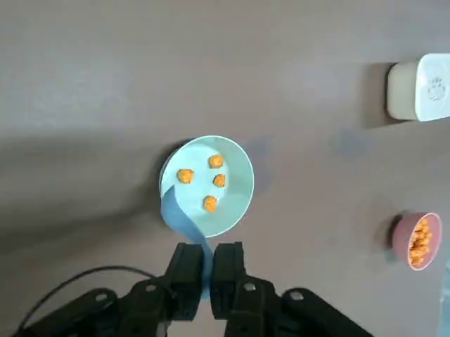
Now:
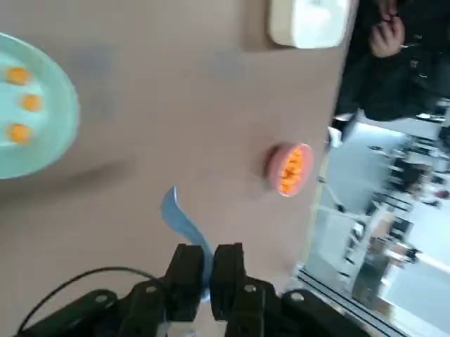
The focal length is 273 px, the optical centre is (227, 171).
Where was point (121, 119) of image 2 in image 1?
[271, 191]
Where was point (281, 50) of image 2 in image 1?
[401, 124]
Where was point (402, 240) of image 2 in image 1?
out of view
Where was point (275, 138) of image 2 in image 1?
[398, 208]
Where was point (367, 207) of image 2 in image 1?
out of view
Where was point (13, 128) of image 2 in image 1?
[209, 200]
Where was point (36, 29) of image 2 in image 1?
[228, 129]
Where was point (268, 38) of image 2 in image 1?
[388, 114]
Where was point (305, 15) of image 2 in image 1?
[426, 92]
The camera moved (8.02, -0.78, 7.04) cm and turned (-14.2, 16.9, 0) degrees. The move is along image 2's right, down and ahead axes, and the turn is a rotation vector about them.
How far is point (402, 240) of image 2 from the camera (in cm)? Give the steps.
In image 1: out of view, so can't triangulate
Depth by eye ≈ 249.3 cm
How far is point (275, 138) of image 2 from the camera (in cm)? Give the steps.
In image 1: (398, 208)
Lens distortion: small
Corrected for the turn = (398, 208) rotated by (14.2, -16.9, 0) degrees = (301, 139)
Disparity in x = 301 − 275 = 26 px
Pixels from centre = 301 − 227 = 74 px
Depth = (focal length × move right − pixels from centre × move ahead) ÷ disparity = (273 × 8.02 − 74 × 7.04) ÷ 26 = (2189.46 − 520.96) ÷ 26 = 1668.5 ÷ 26 = 64.2 cm
